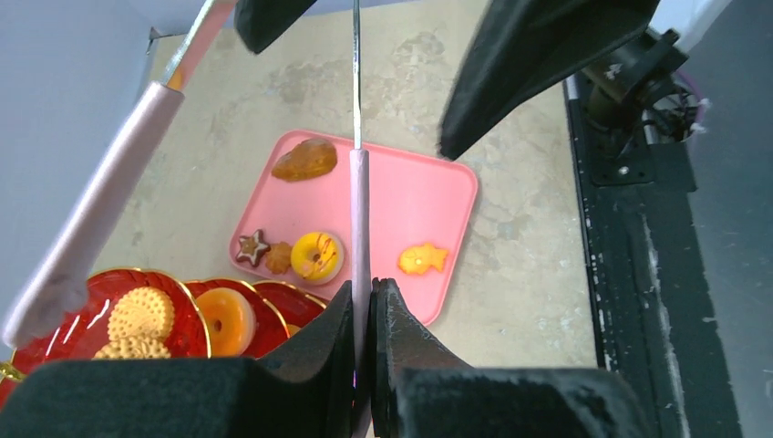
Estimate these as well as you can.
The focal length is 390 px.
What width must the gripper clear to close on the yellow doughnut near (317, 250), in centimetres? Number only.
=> 6.6
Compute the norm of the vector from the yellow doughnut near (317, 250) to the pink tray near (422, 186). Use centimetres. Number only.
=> 16.2
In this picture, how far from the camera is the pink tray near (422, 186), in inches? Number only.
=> 20.7
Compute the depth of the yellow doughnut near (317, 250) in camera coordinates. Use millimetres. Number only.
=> 508
